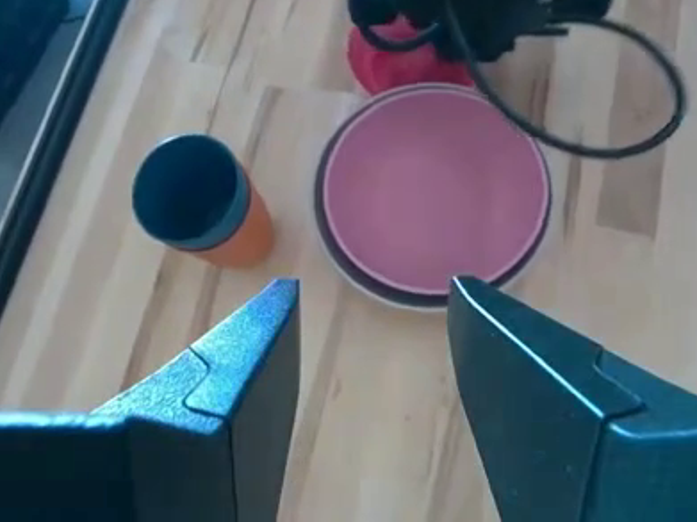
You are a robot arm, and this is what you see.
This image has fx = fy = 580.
Input: how far are the fingertips from the pink bowl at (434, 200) (cm)? Just the number.
Output: 33.7
Input: How far to go forward till I'm level with the dark blue cup (cm)? Just the number.
Output: 31.6
Input: How far apart sideways are the gripper tips and the dark blue cup, and in what direction (cm)? Just the number. Use signs: + is left.
Output: +10.3
